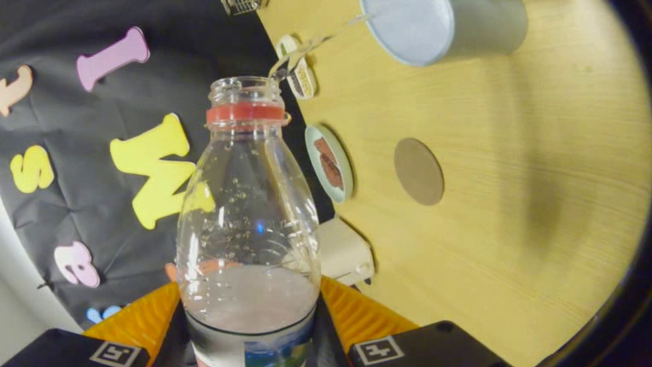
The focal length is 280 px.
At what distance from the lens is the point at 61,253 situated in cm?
73.3

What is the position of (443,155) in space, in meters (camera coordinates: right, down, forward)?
(0.133, -0.032, 0.292)

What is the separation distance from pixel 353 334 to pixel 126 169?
911mm

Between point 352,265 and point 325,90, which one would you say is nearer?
point 325,90

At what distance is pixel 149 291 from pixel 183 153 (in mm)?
652

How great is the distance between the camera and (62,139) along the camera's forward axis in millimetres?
644

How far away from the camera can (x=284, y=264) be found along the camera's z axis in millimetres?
95

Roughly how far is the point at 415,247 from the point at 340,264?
0.209m

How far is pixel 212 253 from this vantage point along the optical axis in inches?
3.41

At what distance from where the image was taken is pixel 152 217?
784mm

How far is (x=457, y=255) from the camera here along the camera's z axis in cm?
32.5

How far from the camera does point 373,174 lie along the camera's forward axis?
511mm

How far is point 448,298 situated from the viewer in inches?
14.65

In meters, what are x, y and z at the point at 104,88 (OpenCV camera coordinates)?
(-0.692, -0.359, 0.641)

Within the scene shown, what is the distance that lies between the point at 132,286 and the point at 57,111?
83.6 centimetres

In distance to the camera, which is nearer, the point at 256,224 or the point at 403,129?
the point at 256,224

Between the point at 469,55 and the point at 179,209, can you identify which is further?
the point at 179,209

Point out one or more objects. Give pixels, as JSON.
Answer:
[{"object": "wooden table", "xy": [503, 211]}, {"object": "clear bottle", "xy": [248, 227]}, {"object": "cup", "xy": [443, 10]}]
